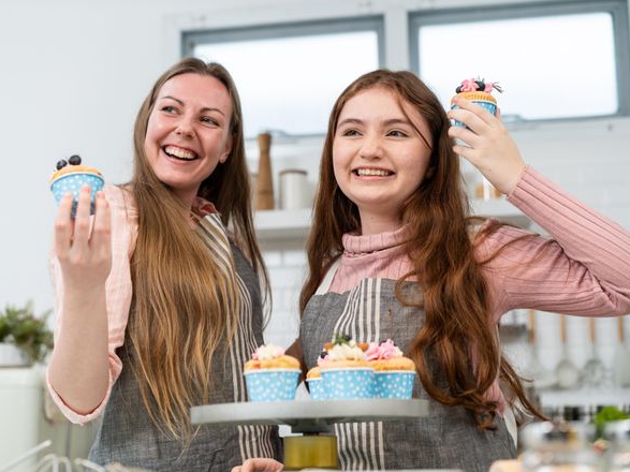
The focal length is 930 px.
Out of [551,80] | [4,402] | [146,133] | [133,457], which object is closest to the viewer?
[133,457]

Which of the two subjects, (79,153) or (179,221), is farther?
(79,153)

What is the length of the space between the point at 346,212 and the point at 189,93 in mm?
487

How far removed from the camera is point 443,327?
1.82m

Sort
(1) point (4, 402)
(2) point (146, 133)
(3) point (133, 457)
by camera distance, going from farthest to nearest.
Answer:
(1) point (4, 402)
(2) point (146, 133)
(3) point (133, 457)

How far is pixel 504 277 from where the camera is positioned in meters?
1.90

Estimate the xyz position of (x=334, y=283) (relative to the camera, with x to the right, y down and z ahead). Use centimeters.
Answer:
(4, 11, 212)

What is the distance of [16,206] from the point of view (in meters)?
4.73

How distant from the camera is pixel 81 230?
54.1 inches

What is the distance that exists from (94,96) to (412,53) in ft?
5.37

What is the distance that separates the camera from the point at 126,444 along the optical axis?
1.93 meters

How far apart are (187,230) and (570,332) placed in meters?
2.78

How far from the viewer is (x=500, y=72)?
4678mm

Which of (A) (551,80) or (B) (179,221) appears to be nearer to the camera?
(B) (179,221)

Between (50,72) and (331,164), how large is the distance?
119 inches

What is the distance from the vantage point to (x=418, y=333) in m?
1.86

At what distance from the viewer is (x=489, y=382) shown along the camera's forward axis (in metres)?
1.79

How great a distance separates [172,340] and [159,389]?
4.0 inches

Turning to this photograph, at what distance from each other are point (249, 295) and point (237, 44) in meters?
2.93

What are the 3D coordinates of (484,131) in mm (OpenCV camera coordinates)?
(325, -200, 1787)

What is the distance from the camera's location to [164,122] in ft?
7.34

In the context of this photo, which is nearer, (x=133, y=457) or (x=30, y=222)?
(x=133, y=457)

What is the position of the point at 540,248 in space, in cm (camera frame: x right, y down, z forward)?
(46, 3, 190)
